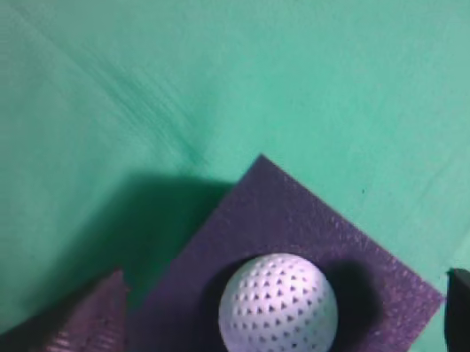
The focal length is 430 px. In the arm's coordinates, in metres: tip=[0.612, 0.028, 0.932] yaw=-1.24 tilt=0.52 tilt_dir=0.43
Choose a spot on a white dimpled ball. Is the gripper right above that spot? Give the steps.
White dimpled ball: at (277, 316)
Going straight down, the gripper lands at: (285, 253)
Offset right in the image ≈ -0.002 m
Offset up in the image ≈ -0.018 m
Image right, in the arm's axes = (cos(yaw), sin(yaw)) = (cos(-1.24), sin(-1.24)) = (0.325, -0.946)
Image up, in the arm's axes = (-sin(yaw), cos(yaw)) = (0.946, 0.325)
Move = offset right × image right + offset up × image up = -0.002 × (0.325, -0.946) + (-0.018) × (0.946, 0.325) = (-0.018, -0.004) m
Target = tip + move = (0.612, 0.028) + (-0.018, -0.004) = (0.594, 0.024) m
Length of the move = √((-0.018)² + (-0.004)²) = 0.018 m
Lined up (within 0.02 m)? 0.018 < 0.02, so yes
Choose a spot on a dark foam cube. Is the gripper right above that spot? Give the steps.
Dark foam cube: at (372, 259)
Going straight down, the gripper lands at: (285, 253)
Offset right in the image ≈ 0.032 m
Offset up in the image ≈ -0.003 m
Image right, in the arm's axes = (cos(yaw), sin(yaw)) = (cos(-1.24), sin(-1.24)) = (0.325, -0.946)
Image up, in the arm's axes = (-sin(yaw), cos(yaw)) = (0.946, 0.325)
Move = offset right × image right + offset up × image up = 0.032 × (0.325, -0.946) + (-0.003) × (0.946, 0.325) = (0.008, -0.031) m
Target = tip + move = (0.612, 0.028) + (0.008, -0.031) = (0.620, -0.003) m
Length of the move = √(0.008² + (-0.031)²) = 0.032 m
Lined up (within 0.02 m)? 0.032 ≥ 0.02, so no
